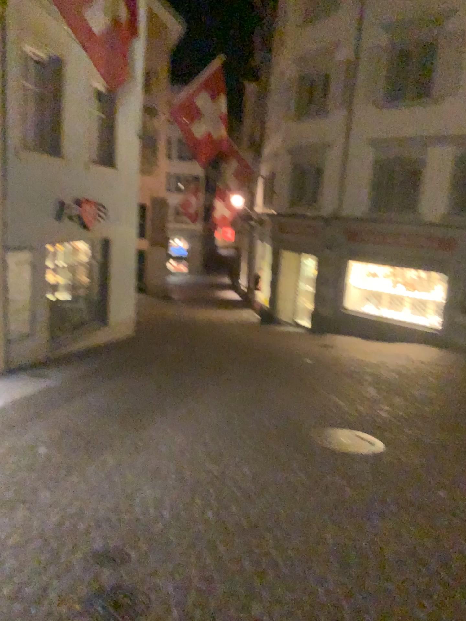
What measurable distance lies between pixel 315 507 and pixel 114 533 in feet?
4.63

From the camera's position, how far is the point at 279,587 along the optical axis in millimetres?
2664

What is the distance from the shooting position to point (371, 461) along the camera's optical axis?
462 cm

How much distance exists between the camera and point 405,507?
3768 mm

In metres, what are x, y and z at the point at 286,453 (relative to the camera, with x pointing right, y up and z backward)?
(0.49, -1.34, -4.66)

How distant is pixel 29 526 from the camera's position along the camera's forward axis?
3131 millimetres

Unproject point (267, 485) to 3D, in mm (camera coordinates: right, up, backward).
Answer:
(268, -1394, -3992)

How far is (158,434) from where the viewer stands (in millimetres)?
4941

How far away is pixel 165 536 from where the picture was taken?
10.2 ft

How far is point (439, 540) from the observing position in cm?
328

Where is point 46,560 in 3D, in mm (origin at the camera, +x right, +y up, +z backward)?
(-993, -1371, -2777)

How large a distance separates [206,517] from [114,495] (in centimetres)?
71

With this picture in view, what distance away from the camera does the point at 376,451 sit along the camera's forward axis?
15.9 feet

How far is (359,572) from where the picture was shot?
2.85 meters
